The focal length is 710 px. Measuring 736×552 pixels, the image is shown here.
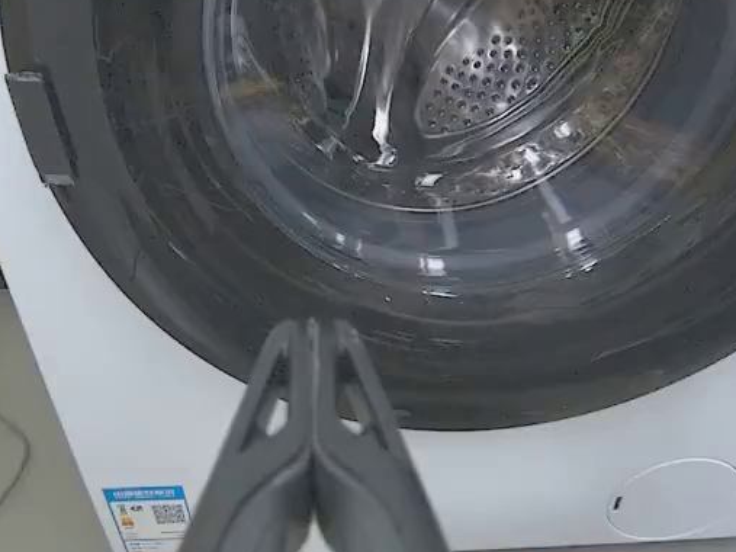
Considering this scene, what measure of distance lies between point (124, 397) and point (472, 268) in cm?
27.1

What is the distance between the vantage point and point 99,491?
22.61 inches

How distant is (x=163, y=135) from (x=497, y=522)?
0.434m

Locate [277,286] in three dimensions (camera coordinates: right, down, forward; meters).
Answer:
(-0.059, 0.007, 0.448)

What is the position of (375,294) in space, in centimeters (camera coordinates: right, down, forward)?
(0.3, 1.3, 47.0)

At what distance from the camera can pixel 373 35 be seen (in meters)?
0.429

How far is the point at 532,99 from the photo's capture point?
46.3 cm

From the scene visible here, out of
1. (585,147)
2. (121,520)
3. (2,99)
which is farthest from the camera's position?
(121,520)

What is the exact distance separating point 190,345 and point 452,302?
0.173 metres

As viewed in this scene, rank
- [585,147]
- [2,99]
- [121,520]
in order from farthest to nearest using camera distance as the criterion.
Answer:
[121,520] → [585,147] → [2,99]

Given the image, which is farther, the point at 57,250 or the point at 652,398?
the point at 652,398

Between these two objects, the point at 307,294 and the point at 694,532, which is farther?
the point at 694,532

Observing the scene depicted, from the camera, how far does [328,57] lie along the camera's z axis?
430 millimetres

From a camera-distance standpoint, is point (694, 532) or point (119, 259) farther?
point (694, 532)

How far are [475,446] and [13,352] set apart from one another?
2.331ft

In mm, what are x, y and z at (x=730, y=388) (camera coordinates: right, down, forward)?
(270, 85, 540)

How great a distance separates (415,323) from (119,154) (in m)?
0.210

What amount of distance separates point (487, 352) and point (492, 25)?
8.05 inches

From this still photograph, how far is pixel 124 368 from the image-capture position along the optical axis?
49.9 centimetres

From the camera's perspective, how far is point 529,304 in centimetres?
46.3

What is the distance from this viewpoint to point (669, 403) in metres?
0.545

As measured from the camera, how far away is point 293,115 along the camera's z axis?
0.441m

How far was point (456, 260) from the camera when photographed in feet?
1.610
